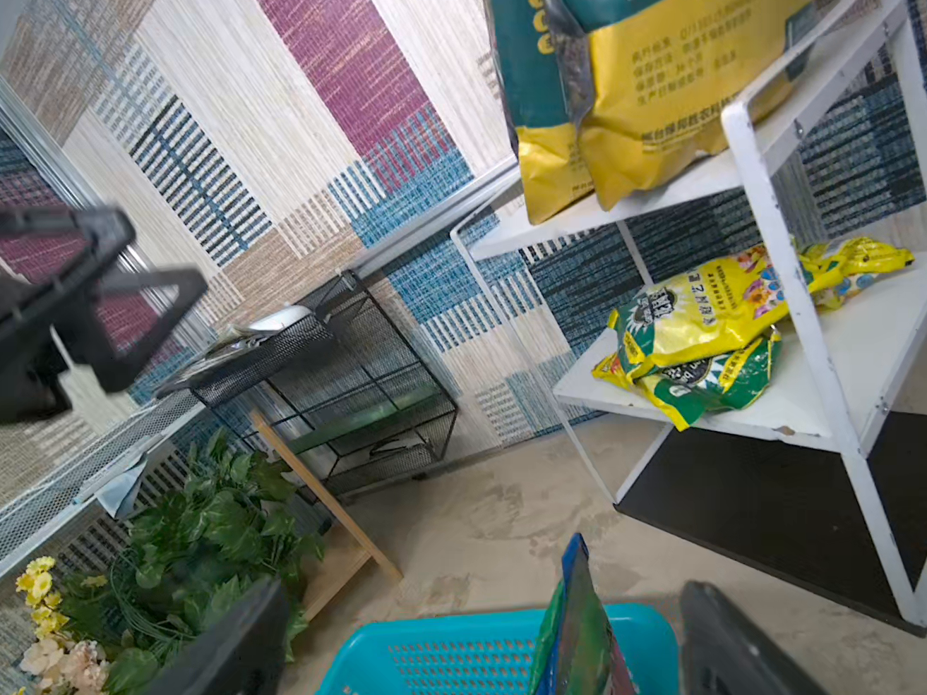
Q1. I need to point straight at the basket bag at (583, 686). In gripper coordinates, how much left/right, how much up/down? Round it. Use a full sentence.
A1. It's 5 cm to the right and 15 cm down.

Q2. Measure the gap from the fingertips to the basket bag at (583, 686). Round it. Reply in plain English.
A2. Distance from the fingertips to the basket bag at (583, 686): 17 cm.

